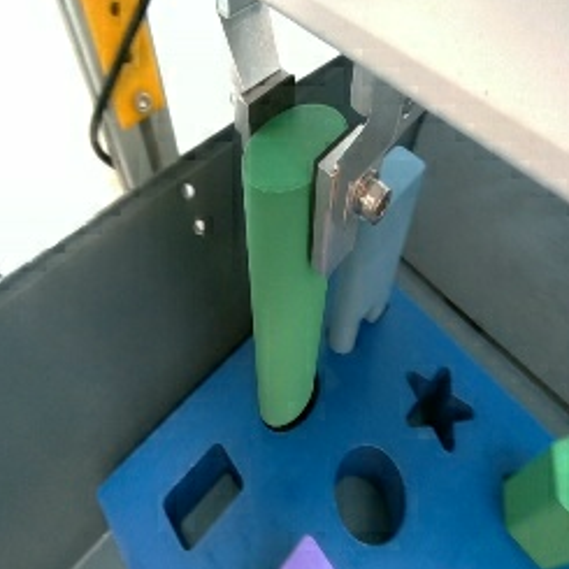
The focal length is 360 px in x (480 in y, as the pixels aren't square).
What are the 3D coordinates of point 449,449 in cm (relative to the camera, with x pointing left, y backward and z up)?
(-10.4, -22.7, -7.8)

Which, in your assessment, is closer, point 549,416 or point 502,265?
point 549,416

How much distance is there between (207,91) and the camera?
440 mm

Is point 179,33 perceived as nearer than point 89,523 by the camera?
No

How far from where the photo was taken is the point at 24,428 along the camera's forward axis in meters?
0.193

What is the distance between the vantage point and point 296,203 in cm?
11.9

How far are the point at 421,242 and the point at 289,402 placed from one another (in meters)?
0.211

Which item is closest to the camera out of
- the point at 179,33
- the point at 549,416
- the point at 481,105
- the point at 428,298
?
the point at 481,105

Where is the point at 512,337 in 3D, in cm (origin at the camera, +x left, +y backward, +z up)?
(-19.5, -31.0, -3.4)

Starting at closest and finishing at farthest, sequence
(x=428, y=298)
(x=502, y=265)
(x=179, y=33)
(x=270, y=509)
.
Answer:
(x=270, y=509)
(x=502, y=265)
(x=428, y=298)
(x=179, y=33)

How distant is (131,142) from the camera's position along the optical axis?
0.242 metres

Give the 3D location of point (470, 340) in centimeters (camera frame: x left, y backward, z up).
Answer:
(-16.6, -32.3, -3.7)

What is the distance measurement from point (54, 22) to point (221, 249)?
0.258 meters

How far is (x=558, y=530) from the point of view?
17.5 cm

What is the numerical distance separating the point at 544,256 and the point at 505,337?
2.32 inches

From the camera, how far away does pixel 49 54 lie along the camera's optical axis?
335 millimetres

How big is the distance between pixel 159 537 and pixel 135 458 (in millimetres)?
40

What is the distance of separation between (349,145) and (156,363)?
0.594 ft

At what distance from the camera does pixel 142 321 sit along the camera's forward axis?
0.224 meters

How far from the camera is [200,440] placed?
22.9 cm

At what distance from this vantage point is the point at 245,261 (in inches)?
10.52

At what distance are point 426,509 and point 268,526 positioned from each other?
9.3 cm
